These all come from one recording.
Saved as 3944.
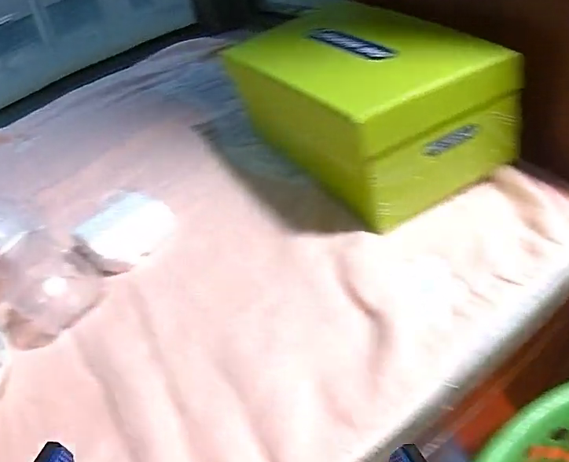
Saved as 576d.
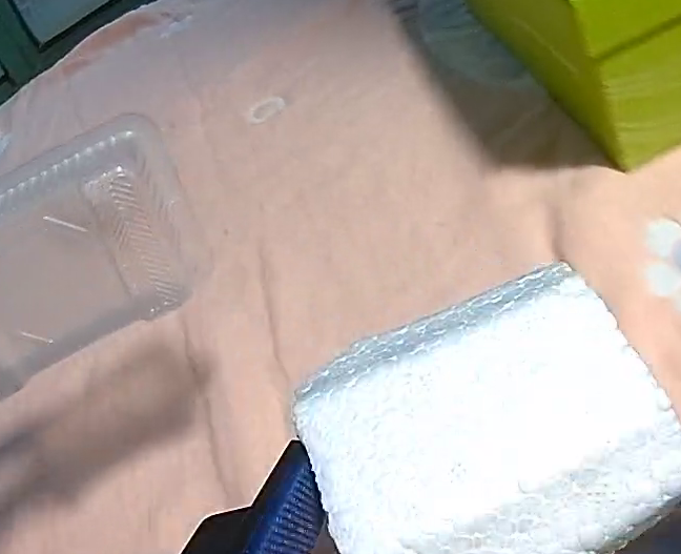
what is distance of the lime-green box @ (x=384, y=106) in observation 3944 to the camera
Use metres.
0.263 m
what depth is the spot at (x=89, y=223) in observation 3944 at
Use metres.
0.336 m
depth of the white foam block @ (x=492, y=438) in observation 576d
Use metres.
0.103 m
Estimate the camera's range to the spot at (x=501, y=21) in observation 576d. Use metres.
0.307 m
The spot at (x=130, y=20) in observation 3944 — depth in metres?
0.779 m
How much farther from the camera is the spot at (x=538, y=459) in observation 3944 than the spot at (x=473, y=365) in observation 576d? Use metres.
0.150 m
